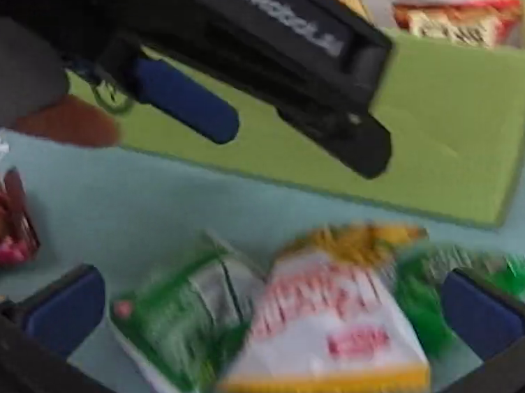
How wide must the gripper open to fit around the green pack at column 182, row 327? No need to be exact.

39 millimeters

